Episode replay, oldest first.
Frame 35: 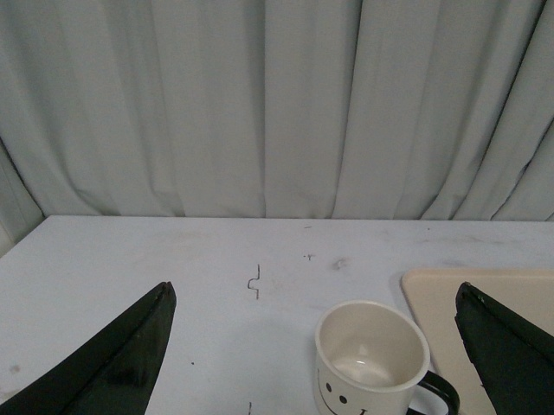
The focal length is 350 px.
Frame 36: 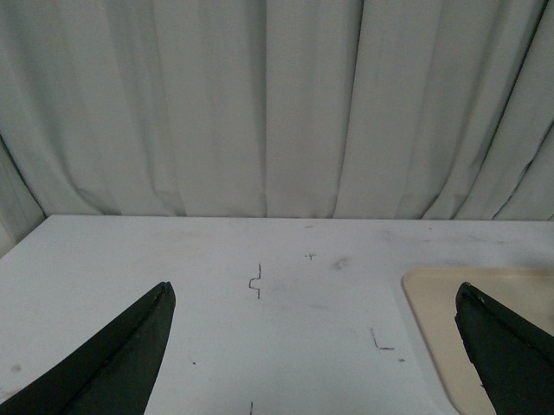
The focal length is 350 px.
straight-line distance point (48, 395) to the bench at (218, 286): 422 mm
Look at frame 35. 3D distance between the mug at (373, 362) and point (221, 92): 390 mm
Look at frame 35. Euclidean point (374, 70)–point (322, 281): 294 mm
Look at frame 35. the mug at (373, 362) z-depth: 372 mm
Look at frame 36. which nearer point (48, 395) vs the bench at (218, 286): Point (48, 395)
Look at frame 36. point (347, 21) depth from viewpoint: 429 mm
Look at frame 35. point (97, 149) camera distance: 529 mm
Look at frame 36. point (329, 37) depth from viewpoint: 436 mm
